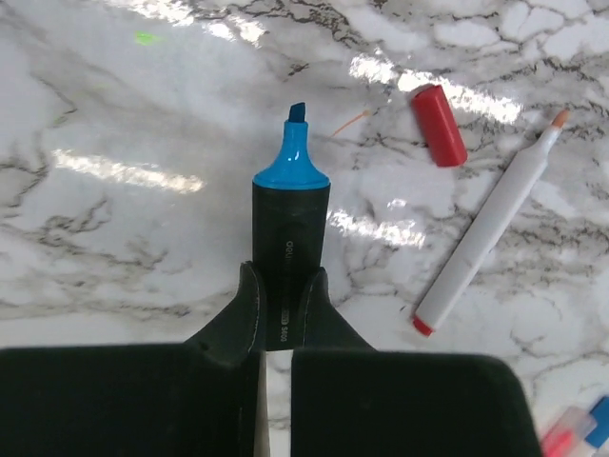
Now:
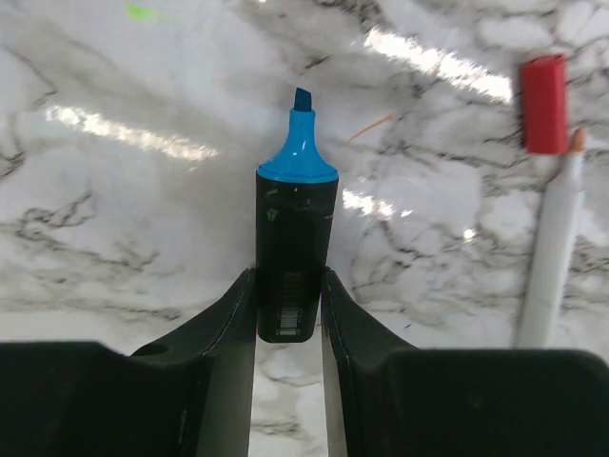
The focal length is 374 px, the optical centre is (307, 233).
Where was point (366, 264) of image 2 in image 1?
[358, 249]
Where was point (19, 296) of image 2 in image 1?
[42, 301]
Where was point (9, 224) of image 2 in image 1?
[33, 232]
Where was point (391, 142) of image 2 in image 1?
[369, 134]
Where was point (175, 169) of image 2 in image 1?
[180, 172]
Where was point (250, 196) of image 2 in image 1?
[248, 192]
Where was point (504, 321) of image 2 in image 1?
[492, 297]
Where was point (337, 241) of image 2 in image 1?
[329, 229]
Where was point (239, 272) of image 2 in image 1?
[242, 265]
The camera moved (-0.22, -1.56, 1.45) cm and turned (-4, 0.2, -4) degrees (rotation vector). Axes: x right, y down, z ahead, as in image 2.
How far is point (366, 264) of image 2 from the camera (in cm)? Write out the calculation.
Same point in image 1: (358, 249)
Lens distortion: small
With the camera's turn undone = (358, 249) rotated by (4, -0.2, 4) degrees = (356, 226)
Parallax in y = 226 − 264 = -38 px
Pixels from centre = 226 − 233 = -7 px
Depth = (focal length × move down − pixels from centre × move ahead) ÷ parallax = (374 × (-1.56) − (-7) × 1.45) ÷ (-38) = (-583.44 − (-10.15)) ÷ (-38) = -573.29 ÷ (-38) = 15.1 cm
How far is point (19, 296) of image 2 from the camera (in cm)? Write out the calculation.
Same point in image 1: (42, 301)
Lens distortion: small
With the camera's turn undone = (42, 301) rotated by (4, -0.2, 4) degrees = (39, 256)
Parallax in y = 256 − 296 = -40 px
Pixels from centre = 256 − 233 = 23 px
Depth = (focal length × move down − pixels from centre × move ahead) ÷ parallax = (374 × (-1.56) − 23 × 1.45) ÷ (-40) = (-583.44 − 33.35) ÷ (-40) = -616.79 ÷ (-40) = 15.4 cm
